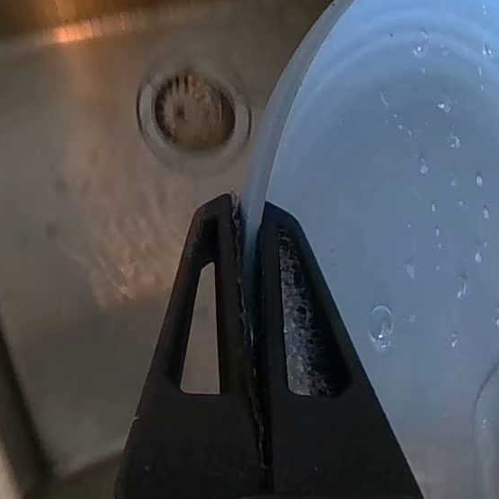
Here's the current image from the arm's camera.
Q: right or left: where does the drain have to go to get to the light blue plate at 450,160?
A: right
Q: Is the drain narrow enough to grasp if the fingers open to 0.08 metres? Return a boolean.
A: false
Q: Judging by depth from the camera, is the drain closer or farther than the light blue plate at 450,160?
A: farther
